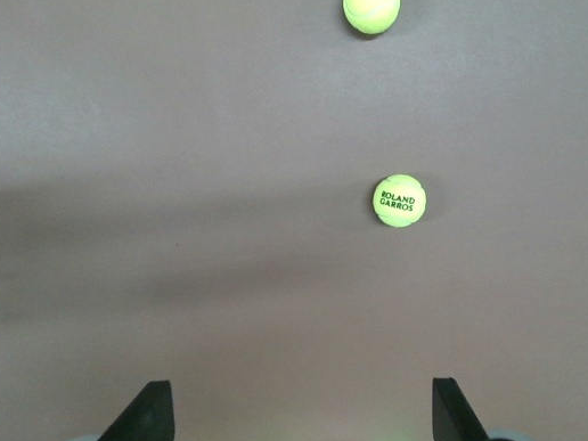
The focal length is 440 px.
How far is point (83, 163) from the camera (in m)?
0.61
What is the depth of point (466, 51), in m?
0.56
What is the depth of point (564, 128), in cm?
58.5
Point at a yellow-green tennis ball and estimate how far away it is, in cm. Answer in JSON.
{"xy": [370, 2], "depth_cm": 50.7}
